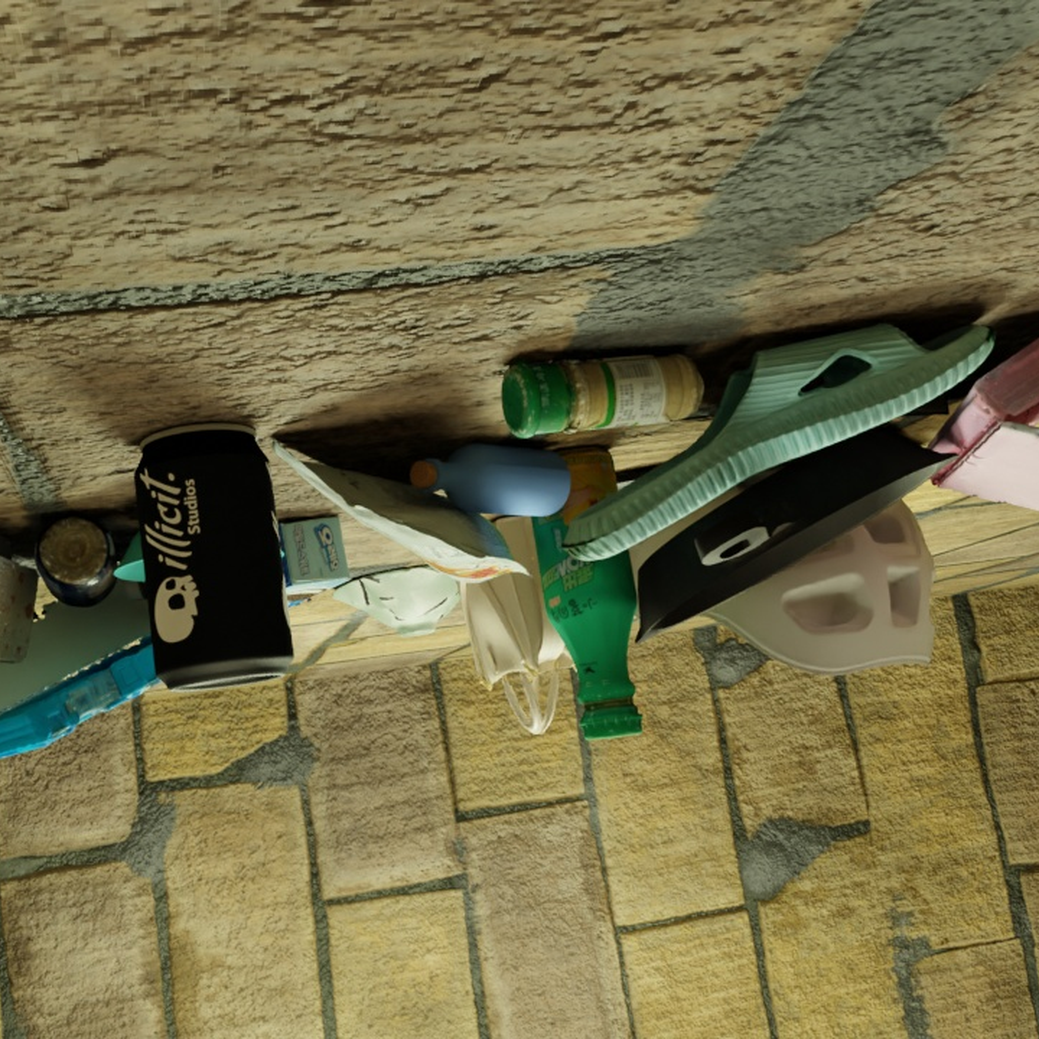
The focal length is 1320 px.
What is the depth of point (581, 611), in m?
0.937
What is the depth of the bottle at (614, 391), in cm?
73.6
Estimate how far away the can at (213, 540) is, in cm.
77.5
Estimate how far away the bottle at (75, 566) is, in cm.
99.9
